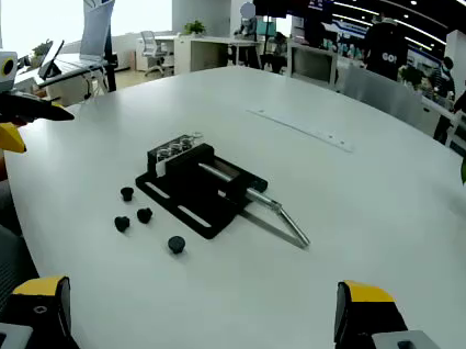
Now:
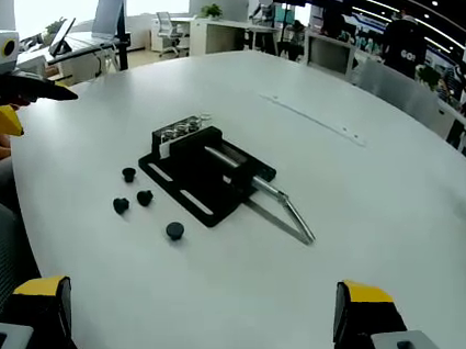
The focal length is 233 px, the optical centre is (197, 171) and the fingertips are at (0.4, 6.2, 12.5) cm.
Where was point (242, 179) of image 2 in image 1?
[236, 192]
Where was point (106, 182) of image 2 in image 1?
[106, 202]
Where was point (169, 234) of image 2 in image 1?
[171, 247]
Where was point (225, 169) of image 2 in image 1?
[219, 183]
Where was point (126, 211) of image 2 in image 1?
[128, 228]
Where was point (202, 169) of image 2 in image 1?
[197, 185]
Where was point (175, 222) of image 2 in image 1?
[176, 236]
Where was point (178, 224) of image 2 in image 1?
[179, 238]
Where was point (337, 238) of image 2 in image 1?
[331, 241]
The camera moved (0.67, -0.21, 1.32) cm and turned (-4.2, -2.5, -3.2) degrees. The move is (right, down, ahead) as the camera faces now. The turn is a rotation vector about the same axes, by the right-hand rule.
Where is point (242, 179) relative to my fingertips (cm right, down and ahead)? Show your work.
In image 1: (236, 192)
Lens distortion: small
With the camera's turn undone = (236, 192) rotated by (4.2, 2.5, 3.2) degrees = (246, 177)
Shift in x = 246 - 242 = 4 px, too small to triangulate
Depth by eye ≈ 26.6 cm
Right of the camera = (x - centre x) · depth / focal length = (242 - 197) · 26.6 / 233 = 5.1 cm
Down from the camera = (y - centre y) · depth / focal length = (179 - 171) · 26.6 / 233 = 0.9 cm
Offset = (right, down, depth) - fingertips = (5.1, 0.9, 26.6) - (0.4, 6.2, 12.5) = (4.7, -5.3, 14.1) cm
Between the fingers? no
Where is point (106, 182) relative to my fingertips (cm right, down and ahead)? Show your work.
In image 1: (106, 202)
Lens distortion: too large to triangulate
Depth by eye ≈ 30.2 cm
Right of the camera ≈ -12.5 cm
Down from the camera ≈ 1.5 cm
Offset = (right, down, depth) - fingertips = (-12.5, 1.5, 30.2) - (0.4, 6.2, 12.5) = (-12.9, -4.7, 17.7) cm
Between the fingers? no
